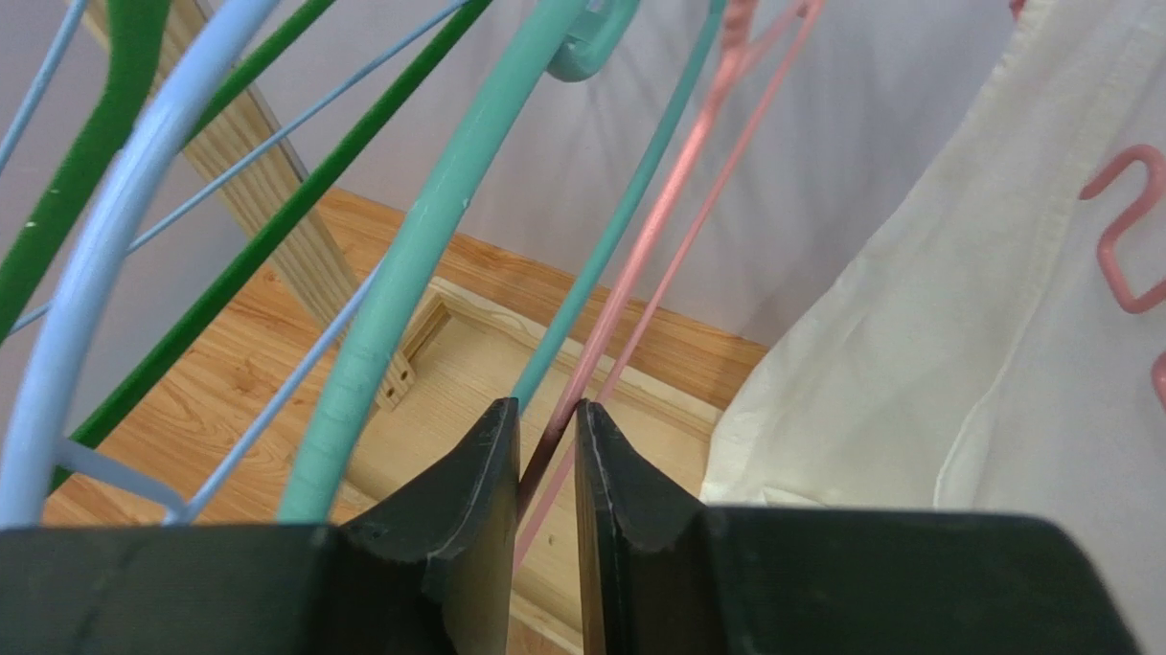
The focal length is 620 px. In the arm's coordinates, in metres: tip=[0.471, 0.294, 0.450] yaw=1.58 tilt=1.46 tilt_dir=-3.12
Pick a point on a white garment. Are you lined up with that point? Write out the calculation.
White garment: at (950, 391)
Where the gripper would land if lowered straight down: (595, 644)
Offset right in the picture ≈ 0.188 m
Offset up in the picture ≈ 0.079 m
Picture right, in the arm's axes = (cos(yaw), sin(yaw)) = (cos(1.58), sin(1.58)) = (-0.009, 1.000)
Picture up, in the arm's axes = (-sin(yaw), cos(yaw)) = (-1.000, -0.009)
Move = offset right × picture right + offset up × picture up = 0.188 × (-0.009, 1.000) + 0.079 × (-1.000, -0.009) = (-0.081, 0.187) m
New position = tip + move = (0.471, 0.294) + (-0.081, 0.187) = (0.390, 0.481) m
Length of the move = √((-0.081)² + 0.187²) = 0.204 m
Lined up (within 0.02 m)? 0.204 ≥ 0.02, so no
